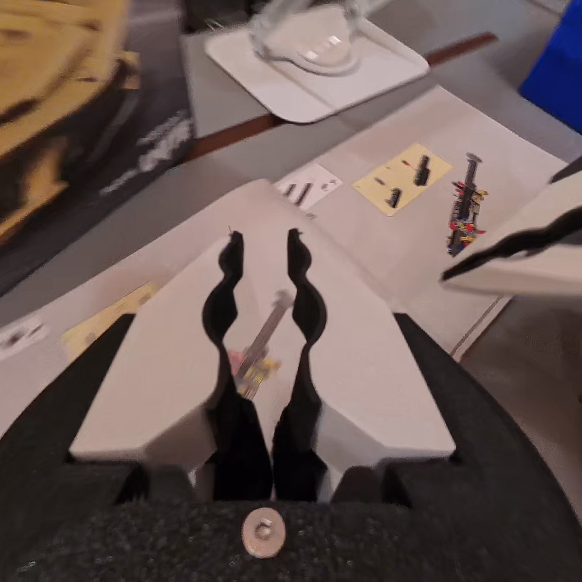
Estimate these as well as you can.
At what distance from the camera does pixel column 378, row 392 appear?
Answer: 77 millimetres
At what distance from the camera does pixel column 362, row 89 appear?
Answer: 388 millimetres
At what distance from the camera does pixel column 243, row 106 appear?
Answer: 351 millimetres
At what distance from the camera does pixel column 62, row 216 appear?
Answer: 229 millimetres
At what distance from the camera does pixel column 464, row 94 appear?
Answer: 417 millimetres
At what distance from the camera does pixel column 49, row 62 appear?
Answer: 171 millimetres
